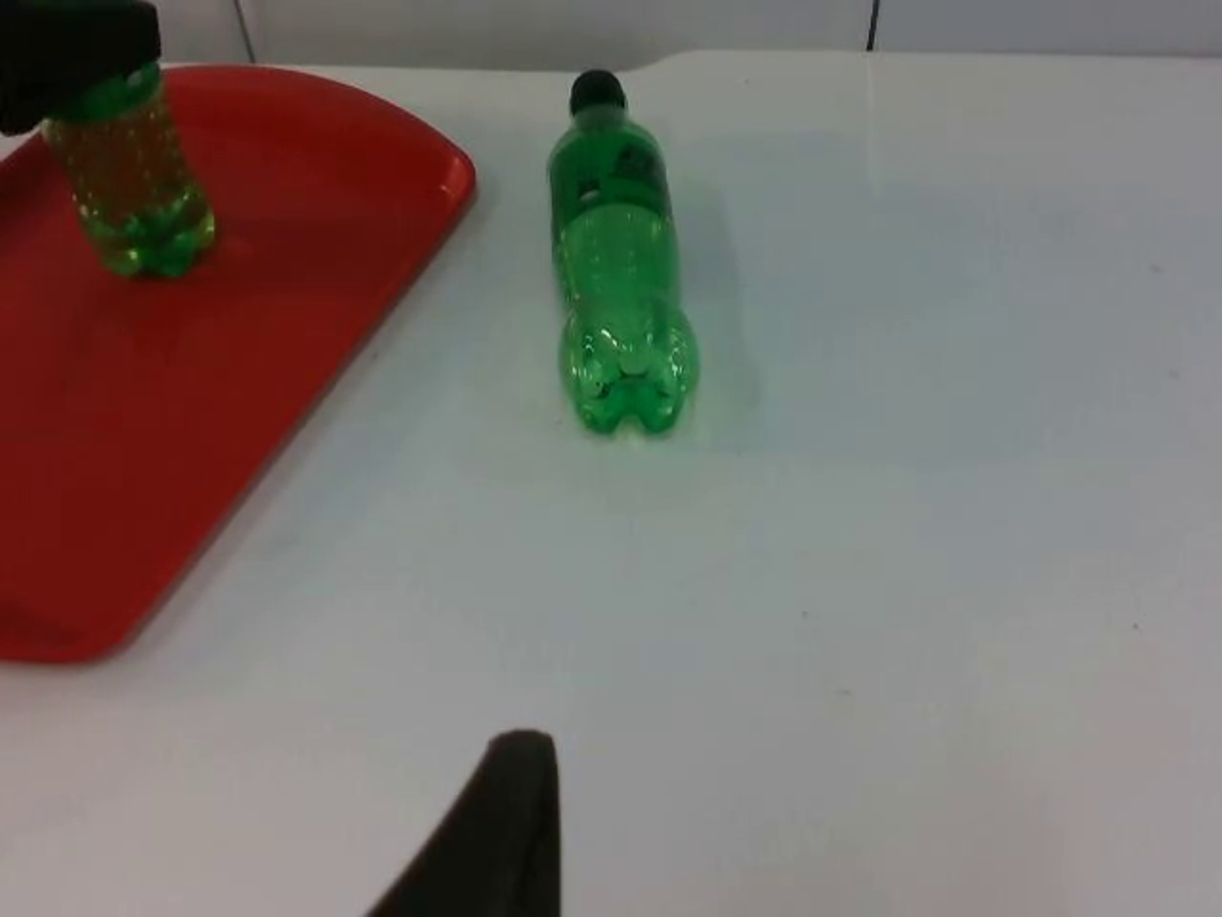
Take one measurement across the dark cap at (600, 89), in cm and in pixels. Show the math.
Real size ≈ 2.6 cm
Edges: (571, 93), (621, 87)
Apparent size = √((621 - 571)² + (93 - 87)²) = 50 px
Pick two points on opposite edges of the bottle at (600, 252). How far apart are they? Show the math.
Real size ≈ 5.7 cm
Edges: (553, 256), (677, 247)
Apparent size = √((677 - 553)² + (256 - 247)²) = 124 px
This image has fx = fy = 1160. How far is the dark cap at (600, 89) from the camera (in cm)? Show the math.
Depth = focal length × real size / apparent size = 1160 × 2.6 / 50 = 60.3 cm
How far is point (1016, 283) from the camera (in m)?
0.567
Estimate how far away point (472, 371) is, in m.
0.544
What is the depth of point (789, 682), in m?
0.429
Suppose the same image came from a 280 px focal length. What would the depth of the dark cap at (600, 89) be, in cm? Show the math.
Depth = focal length × real size / apparent size = 280 × 2.6 / 50 = 14.6 cm
